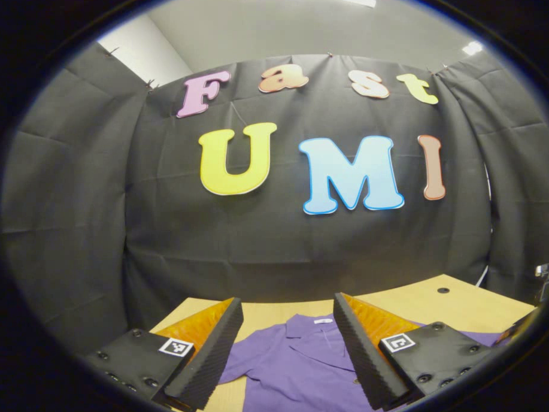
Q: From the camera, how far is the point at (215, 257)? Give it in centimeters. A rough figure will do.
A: 70 centimeters
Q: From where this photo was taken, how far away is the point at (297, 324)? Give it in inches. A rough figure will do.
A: 19 inches
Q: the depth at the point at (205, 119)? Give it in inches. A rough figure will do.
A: 32 inches
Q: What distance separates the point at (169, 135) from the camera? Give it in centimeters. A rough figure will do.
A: 83 centimeters
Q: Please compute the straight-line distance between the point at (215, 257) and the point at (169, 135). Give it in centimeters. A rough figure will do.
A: 73 centimeters
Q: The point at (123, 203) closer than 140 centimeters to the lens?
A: Yep
